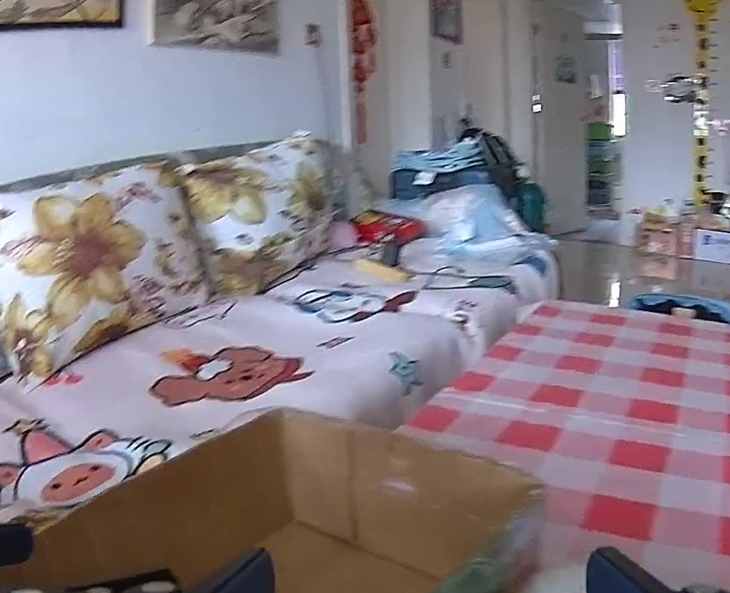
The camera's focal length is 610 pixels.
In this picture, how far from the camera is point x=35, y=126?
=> It's about 1261 millimeters away.
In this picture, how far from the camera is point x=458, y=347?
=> It's about 1173 millimeters away.
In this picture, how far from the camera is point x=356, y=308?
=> It's about 1380 millimeters away.
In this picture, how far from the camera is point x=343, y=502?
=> It's about 404 millimeters away.
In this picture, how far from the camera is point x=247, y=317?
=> It's about 1293 millimeters away.
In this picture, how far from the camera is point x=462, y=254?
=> It's about 1780 millimeters away.
